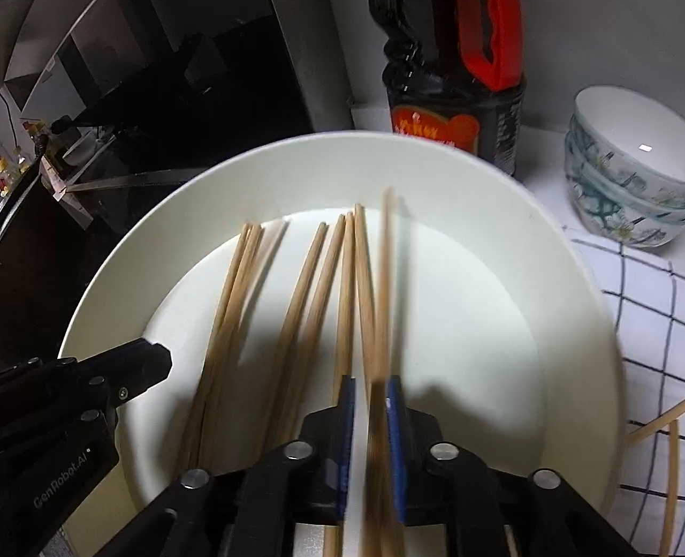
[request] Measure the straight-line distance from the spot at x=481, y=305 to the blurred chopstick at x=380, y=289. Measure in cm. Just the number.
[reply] 5.7
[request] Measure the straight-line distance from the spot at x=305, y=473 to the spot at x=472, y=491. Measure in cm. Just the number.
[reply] 3.9
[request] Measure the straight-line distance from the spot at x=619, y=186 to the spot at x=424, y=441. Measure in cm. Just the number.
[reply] 18.8
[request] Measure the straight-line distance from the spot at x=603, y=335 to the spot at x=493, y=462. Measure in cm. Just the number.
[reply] 7.5
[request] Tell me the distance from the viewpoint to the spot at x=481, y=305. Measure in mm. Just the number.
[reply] 166
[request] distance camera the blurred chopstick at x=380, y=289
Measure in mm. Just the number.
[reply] 185
